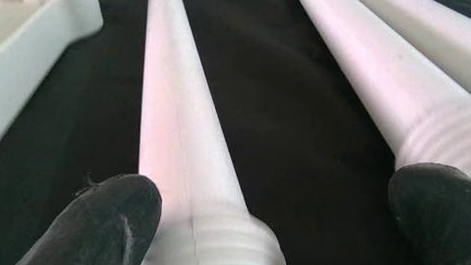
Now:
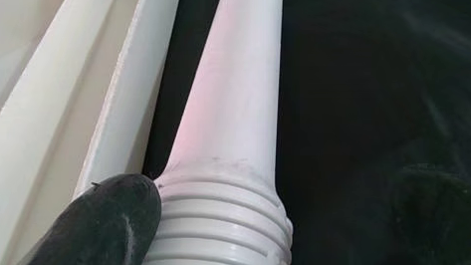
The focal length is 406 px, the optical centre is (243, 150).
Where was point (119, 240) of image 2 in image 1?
on the gripper
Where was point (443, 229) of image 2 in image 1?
on the gripper
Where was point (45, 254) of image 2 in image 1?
on the gripper
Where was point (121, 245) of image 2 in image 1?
on the gripper
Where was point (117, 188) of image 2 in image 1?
on the gripper
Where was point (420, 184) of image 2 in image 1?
on the gripper
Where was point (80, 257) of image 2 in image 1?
on the gripper
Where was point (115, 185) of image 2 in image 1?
on the gripper
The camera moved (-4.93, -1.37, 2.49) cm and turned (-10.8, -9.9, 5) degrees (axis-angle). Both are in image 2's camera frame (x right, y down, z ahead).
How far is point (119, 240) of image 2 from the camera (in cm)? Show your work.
Match in image 1: it moves with the camera, so can't triangulate
Depth ≈ 7.3 cm
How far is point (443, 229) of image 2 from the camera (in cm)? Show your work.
Match in image 1: it moves with the camera, so can't triangulate
Depth ≈ 7.8 cm
